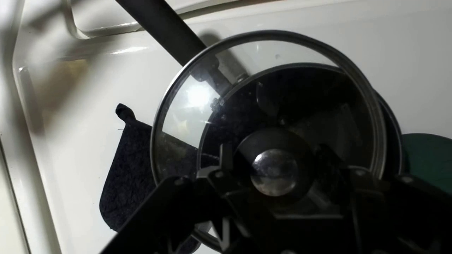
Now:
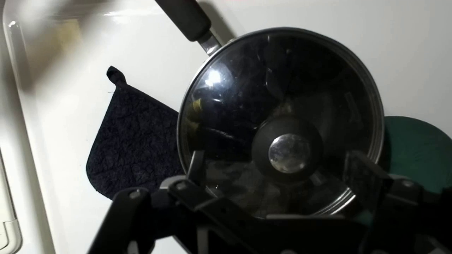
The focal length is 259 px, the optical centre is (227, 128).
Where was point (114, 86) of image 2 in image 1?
[124, 123]
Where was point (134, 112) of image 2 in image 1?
[144, 147]
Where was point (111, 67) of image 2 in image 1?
[119, 104]
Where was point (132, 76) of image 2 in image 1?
[140, 112]
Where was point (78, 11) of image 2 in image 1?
[86, 51]
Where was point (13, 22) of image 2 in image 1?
[22, 67]
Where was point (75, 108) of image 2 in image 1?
[85, 147]
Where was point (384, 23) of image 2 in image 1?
[393, 41]
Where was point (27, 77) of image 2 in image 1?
[37, 121]
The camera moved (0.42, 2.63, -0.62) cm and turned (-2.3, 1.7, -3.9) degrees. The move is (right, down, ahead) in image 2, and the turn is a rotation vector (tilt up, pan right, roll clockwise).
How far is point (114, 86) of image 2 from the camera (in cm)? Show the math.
Match in image 1: (124, 123)
Lens distortion: small
Without the rotation = (124, 123) rotated by (2.3, -1.7, 3.9) degrees = (116, 105)
Disparity in y = 105 - 86 = 19 px
Pixels from centre = 105 - 128 = -23 px
Depth = (focal length * move down - pixels from centre * move ahead) / disparity = (259 * 2.63 - (-23) * (-0.62)) / 19 = (681.17 - 14.26) / 19 = 666.91 / 19 = 35.1 cm
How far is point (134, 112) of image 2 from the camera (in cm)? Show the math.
Match in image 1: (144, 147)
Lens distortion: small
Without the rotation = (144, 147) rotated by (2.3, -1.7, 3.9) degrees = (135, 131)
Disparity in y = 131 - 112 = 19 px
Pixels from centre = 131 - 128 = 3 px
Depth = (focal length * move down - pixels from centre * move ahead) / disparity = (259 * 2.63 - 3 * (-0.62)) / 19 = (681.17 - (-1.86)) / 19 = 683.03 / 19 = 35.9 cm
